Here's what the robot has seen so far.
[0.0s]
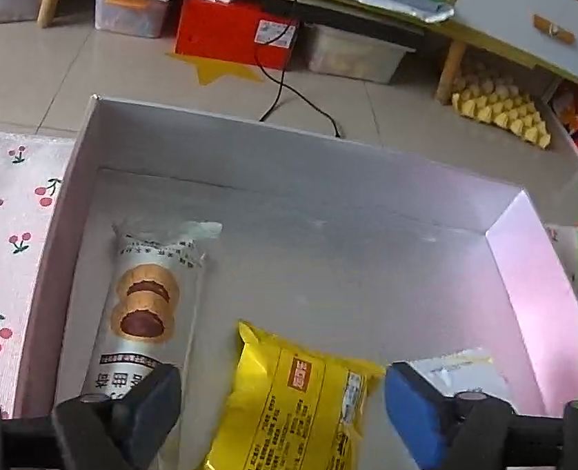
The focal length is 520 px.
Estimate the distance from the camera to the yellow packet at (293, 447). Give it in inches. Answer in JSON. {"answer_in": 6.4}
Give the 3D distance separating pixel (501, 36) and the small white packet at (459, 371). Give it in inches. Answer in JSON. {"answer_in": 36.3}
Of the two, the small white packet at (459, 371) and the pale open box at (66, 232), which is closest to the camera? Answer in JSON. {"answer": "pale open box"}
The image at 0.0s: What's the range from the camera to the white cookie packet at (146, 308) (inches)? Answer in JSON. {"answer_in": 6.8}
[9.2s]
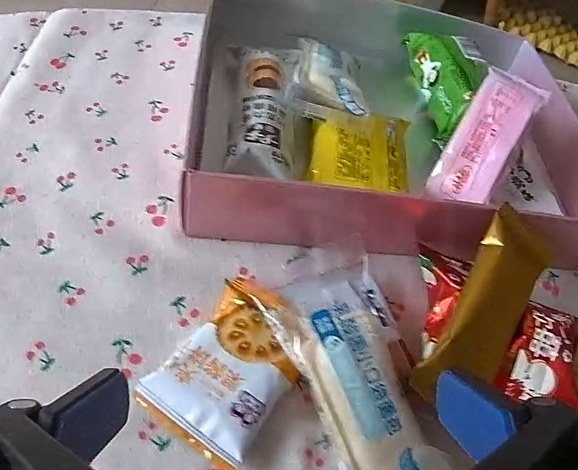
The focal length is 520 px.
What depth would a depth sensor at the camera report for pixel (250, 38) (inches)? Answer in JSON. {"answer_in": 13.6}
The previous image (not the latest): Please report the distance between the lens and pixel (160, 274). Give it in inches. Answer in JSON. {"answer_in": 7.3}
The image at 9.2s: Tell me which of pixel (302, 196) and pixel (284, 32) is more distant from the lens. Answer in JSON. {"answer": "pixel (284, 32)"}
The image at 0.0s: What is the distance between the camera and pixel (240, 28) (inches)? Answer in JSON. {"answer_in": 35.5}
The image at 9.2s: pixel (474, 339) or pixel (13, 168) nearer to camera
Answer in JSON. {"answer": "pixel (474, 339)"}
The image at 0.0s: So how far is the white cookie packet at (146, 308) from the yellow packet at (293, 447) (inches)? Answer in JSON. {"answer_in": 2.7}
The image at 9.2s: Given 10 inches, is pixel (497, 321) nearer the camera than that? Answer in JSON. {"answer": true}
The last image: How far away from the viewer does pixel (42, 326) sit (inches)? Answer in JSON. {"answer_in": 7.9}
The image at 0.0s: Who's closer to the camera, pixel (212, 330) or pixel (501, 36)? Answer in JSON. {"answer": "pixel (212, 330)"}
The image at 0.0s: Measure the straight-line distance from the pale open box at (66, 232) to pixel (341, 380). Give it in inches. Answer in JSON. {"answer_in": 4.6}
